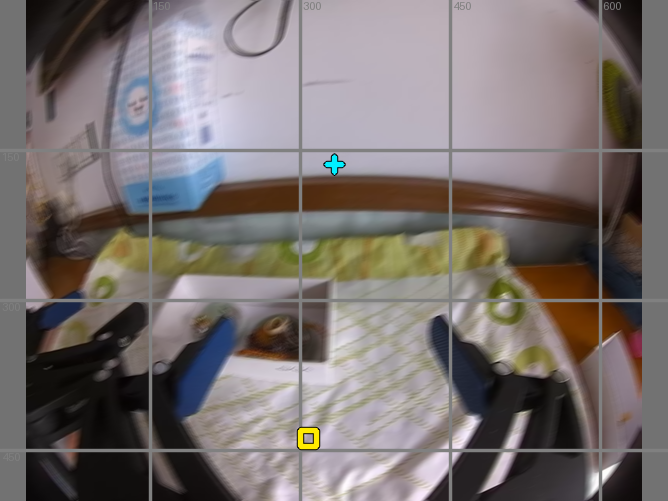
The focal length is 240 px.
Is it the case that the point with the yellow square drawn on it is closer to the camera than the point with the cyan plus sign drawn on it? yes
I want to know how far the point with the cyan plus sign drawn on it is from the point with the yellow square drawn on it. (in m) Going straight from the point with the cyan plus sign drawn on it to the point with the yellow square drawn on it covers 0.31 m.
